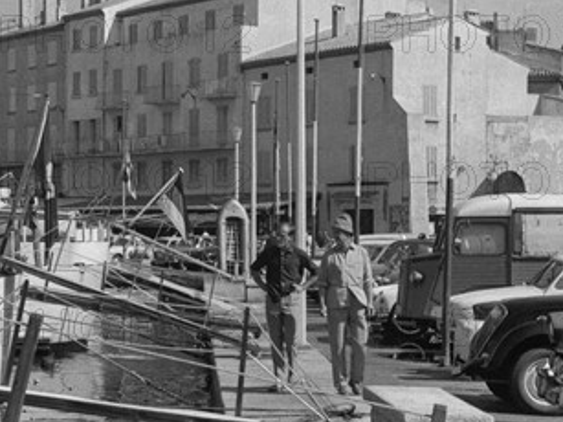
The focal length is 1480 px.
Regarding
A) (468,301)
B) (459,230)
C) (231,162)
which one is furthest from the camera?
(231,162)

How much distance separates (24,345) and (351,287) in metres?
9.00

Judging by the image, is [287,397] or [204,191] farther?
[204,191]

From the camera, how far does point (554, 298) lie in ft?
51.8

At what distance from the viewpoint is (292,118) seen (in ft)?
233

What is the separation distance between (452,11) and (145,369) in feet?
26.0

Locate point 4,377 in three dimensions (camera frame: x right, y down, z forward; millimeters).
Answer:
(-3078, 1845, 16310)

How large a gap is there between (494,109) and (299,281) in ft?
177

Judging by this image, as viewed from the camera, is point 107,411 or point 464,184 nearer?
point 107,411

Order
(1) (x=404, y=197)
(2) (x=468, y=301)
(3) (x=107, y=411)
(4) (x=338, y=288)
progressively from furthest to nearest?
(1) (x=404, y=197) → (2) (x=468, y=301) → (4) (x=338, y=288) → (3) (x=107, y=411)

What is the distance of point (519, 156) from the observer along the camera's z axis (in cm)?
6679

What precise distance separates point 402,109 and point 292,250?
50154mm

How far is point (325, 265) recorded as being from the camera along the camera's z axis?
50.8 feet

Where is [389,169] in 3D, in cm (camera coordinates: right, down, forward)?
(474, -181, 6593)

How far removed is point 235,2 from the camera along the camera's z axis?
77.7 meters

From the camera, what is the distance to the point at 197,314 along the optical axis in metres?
26.9

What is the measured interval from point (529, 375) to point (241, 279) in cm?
2316

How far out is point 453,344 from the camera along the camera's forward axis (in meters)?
20.9

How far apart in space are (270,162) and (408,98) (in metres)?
9.49

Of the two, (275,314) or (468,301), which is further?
(468,301)

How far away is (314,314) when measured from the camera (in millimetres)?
34092

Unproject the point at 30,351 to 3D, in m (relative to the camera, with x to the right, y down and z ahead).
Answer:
(-1.12, 0.63, 6.57)

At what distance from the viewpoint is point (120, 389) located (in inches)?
833
